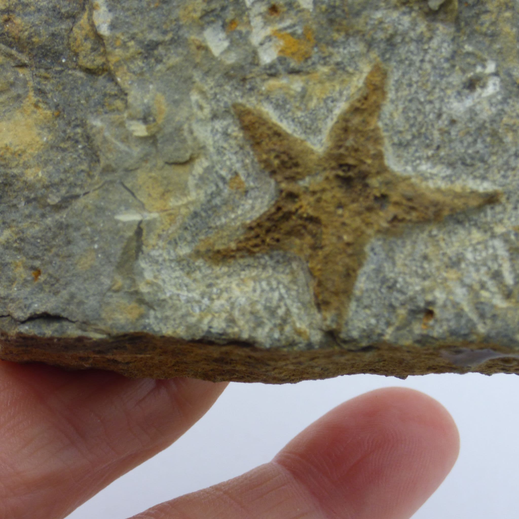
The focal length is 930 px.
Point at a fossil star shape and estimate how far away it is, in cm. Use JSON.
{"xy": [335, 196], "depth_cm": 11.1}
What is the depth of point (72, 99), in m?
0.118
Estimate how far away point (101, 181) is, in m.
0.116
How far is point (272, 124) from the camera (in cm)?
11.1
